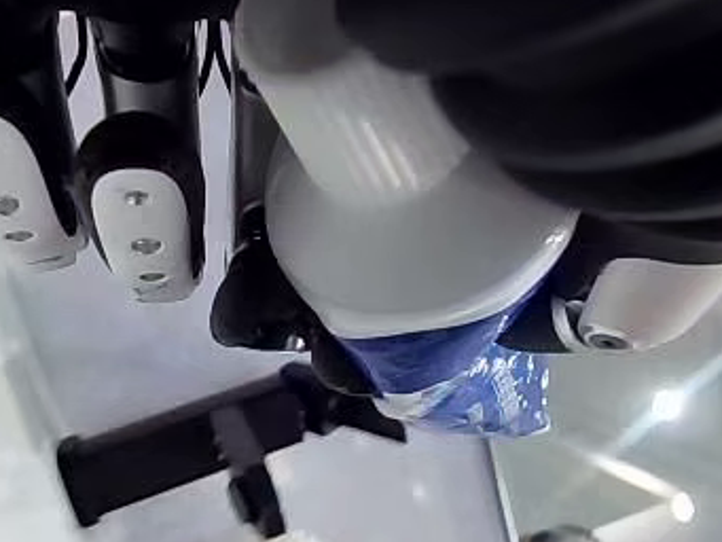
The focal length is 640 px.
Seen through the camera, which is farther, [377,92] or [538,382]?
[538,382]

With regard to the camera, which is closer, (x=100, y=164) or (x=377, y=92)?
(x=377, y=92)

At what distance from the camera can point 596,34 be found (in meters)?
0.050

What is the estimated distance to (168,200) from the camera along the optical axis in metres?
0.103

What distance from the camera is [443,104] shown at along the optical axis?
65 mm

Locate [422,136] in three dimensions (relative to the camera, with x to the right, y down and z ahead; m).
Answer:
(0.006, -0.014, 0.071)

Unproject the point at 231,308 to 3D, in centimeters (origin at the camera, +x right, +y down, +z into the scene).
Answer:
(-2.5, 0.7, 12.0)

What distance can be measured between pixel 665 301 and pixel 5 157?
0.097m

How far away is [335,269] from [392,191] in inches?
0.55

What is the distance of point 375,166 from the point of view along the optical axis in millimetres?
73

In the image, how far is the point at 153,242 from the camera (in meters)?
0.110

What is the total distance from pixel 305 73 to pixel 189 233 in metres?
0.054

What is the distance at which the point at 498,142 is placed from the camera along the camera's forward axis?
0.202 ft

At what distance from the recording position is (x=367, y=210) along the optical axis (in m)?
0.081

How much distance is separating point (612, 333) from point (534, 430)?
2.60 inches

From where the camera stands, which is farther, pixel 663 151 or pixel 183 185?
pixel 183 185

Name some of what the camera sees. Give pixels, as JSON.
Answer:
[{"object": "tube", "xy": [473, 390]}]

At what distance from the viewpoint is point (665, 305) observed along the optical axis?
3.74 inches
